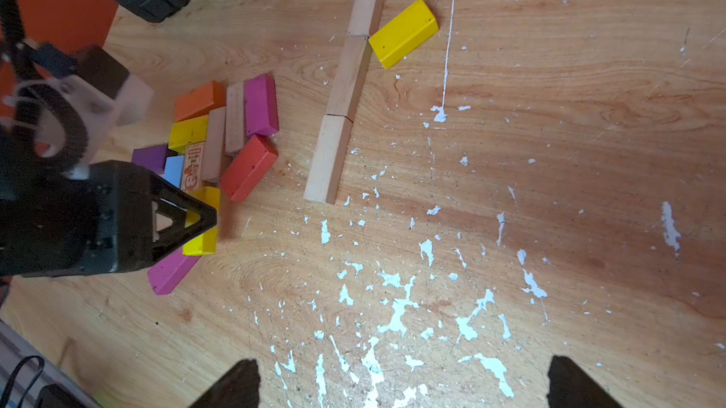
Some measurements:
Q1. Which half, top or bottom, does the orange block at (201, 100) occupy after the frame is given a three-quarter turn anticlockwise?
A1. Top

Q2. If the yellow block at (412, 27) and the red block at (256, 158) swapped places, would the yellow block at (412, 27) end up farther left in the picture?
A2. Yes

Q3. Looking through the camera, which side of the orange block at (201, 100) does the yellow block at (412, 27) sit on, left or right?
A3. Right

